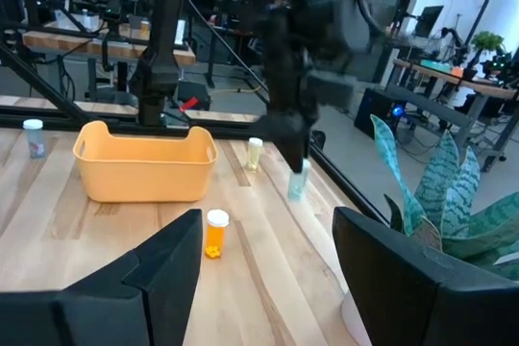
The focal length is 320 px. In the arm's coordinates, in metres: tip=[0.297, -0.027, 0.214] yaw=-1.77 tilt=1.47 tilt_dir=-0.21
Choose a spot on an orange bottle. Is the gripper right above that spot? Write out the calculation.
Orange bottle: at (218, 219)
Going straight down, the gripper lands: below the picture
Offset right in the picture ~ -0.018 m
Offset up in the picture ~ 0.220 m
Picture right, in the arm's axes = (cos(yaw), sin(yaw)) = (cos(-1.77), sin(-1.77)) = (-0.198, -0.980)
Picture up, in the arm's axes = (-sin(yaw), cos(yaw)) = (0.980, -0.198)
Move = offset right * picture right + offset up * picture up = -0.018 * (-0.198, -0.980) + 0.220 * (0.980, -0.198) = (0.219, -0.026) m
Target = tip + move = (0.297, -0.027) + (0.219, -0.026) = (0.516, -0.053) m
Distance to move = sqrt(0.219**2 + (-0.026)**2) = 0.221 m
Lined up (within 0.02 m)? 0.221 >= 0.02, so no
